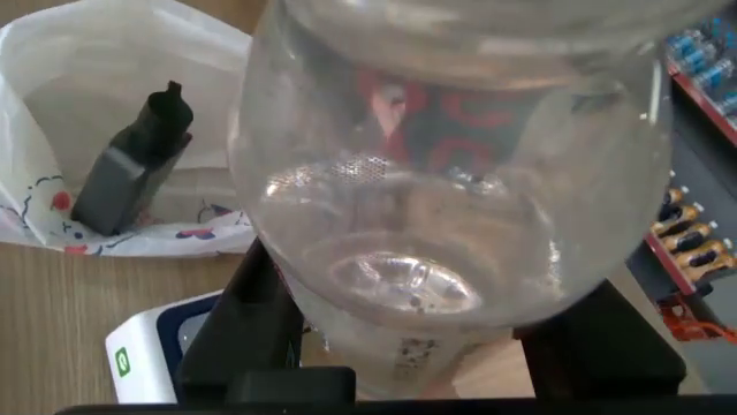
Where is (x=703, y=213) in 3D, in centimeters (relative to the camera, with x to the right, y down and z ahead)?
(139.4, 3.0, 153.1)

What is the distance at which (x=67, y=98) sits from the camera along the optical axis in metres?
0.352

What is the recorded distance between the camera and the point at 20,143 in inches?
10.15

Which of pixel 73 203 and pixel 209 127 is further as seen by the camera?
pixel 209 127

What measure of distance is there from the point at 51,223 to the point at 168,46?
189mm

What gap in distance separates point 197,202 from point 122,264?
0.314 ft

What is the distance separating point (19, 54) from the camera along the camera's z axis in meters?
0.295

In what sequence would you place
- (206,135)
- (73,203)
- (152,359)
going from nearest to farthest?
(152,359)
(73,203)
(206,135)

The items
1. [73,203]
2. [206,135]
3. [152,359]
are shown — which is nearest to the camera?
[152,359]

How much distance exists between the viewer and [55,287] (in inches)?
10.74

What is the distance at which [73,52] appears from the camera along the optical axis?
1.080ft

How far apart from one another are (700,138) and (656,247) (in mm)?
509

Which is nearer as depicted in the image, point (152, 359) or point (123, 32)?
point (152, 359)

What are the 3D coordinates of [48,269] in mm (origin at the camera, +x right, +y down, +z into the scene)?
(-236, 46, 276)

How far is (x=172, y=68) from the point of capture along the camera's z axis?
1.193 ft

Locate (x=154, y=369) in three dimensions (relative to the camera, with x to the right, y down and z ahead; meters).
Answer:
(-0.133, 0.103, 0.234)

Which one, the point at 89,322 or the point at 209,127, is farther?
the point at 209,127

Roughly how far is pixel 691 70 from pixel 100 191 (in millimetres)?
2186

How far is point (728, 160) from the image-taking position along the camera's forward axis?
1.509 metres

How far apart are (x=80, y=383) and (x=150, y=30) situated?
298 millimetres

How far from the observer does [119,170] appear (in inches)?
10.03

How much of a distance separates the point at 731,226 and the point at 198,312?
77.97 inches

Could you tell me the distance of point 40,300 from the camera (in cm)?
26.4
